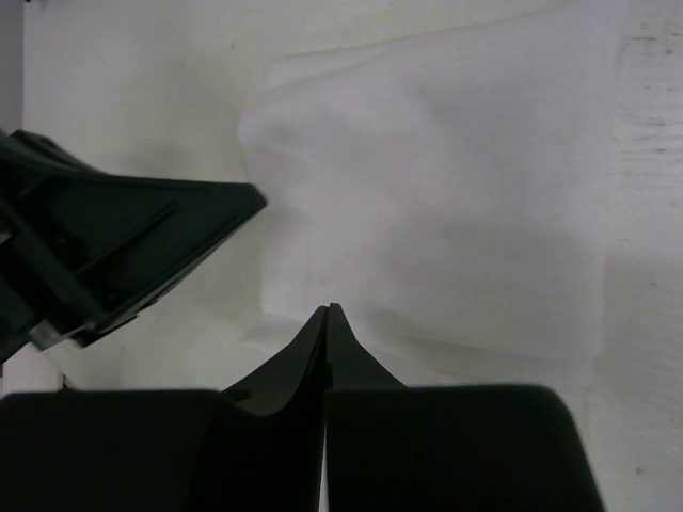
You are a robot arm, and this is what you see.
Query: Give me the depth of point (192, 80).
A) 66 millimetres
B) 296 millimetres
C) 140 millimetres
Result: B
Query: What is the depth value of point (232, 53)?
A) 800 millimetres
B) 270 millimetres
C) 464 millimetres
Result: B
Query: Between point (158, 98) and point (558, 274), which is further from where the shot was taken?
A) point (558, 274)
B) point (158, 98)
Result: B
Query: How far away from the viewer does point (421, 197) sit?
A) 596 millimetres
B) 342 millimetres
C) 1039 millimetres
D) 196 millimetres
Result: D
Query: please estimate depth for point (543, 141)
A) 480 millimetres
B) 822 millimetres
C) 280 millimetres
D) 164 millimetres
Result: D
